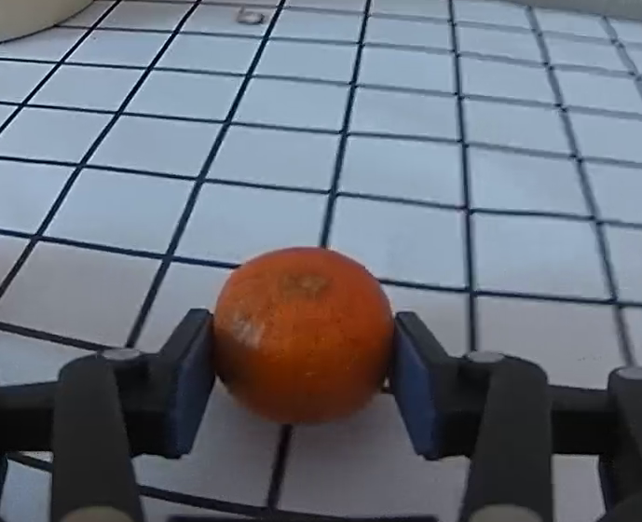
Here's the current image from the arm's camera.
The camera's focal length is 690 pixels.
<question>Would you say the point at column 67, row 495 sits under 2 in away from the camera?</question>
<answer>No</answer>
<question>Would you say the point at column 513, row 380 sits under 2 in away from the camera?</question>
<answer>No</answer>
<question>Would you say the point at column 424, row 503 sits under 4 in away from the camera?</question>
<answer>No</answer>
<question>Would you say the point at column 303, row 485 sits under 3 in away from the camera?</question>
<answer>No</answer>
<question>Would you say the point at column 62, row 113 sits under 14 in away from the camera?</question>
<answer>Yes</answer>
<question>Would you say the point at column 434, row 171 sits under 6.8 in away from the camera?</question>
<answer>No</answer>
